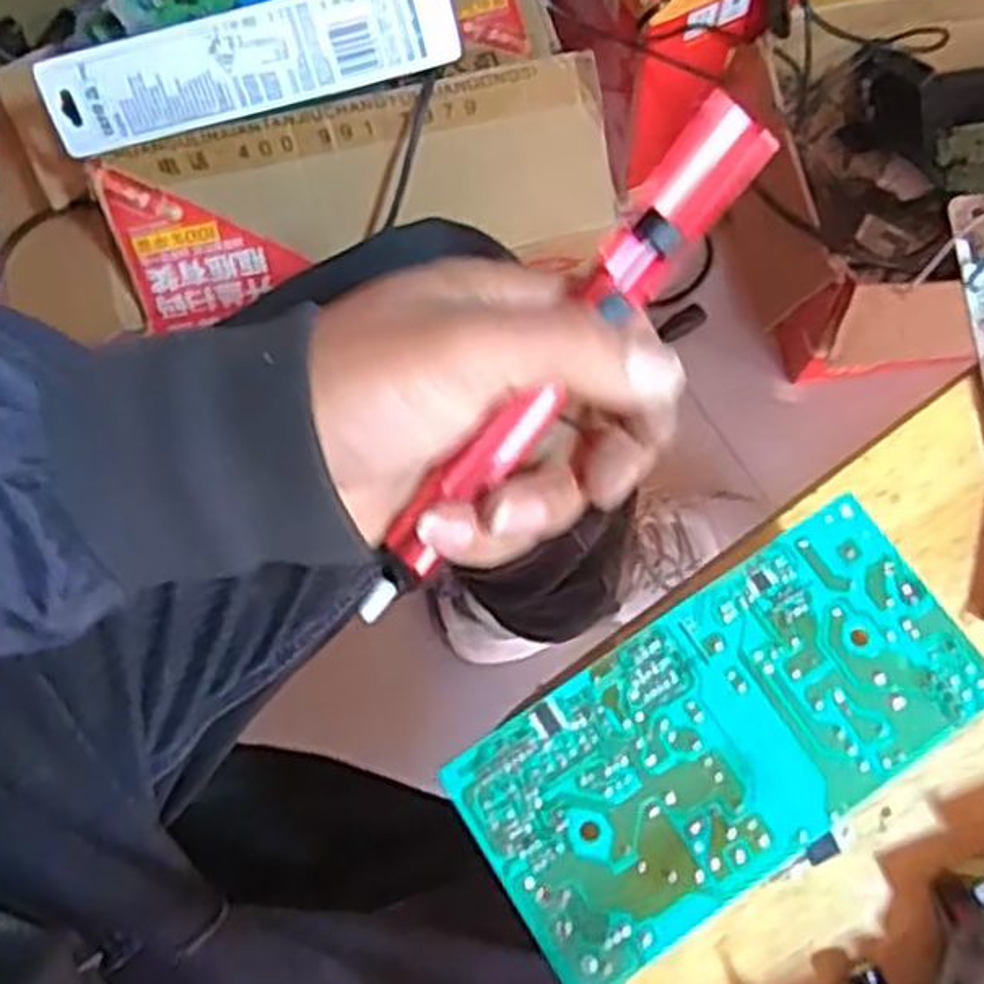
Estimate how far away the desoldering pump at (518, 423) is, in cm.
32.3
